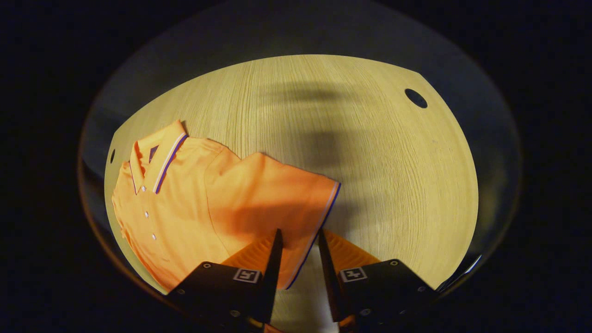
(1) How far from the camera would you say the sleeve at (282, 199) is?
[A] 9 cm [B] 6 cm [C] 14 cm [D] 23 cm
Solution: [C] 14 cm
(2) Check whether the distance from the camera to the wooden table at (370, 162) exceeds 10 cm.
[A] No [B] Yes
Solution: [B] Yes
(3) whats closer to the camera the point at (265, 225) or the point at (289, 101)
[A] the point at (289, 101) [B] the point at (265, 225)
Solution: [B] the point at (265, 225)
(4) What's the z-distance of the point at (258, 261) from the camera?
[A] 8 cm [B] 20 cm [C] 5 cm [D] 13 cm
Solution: [A] 8 cm
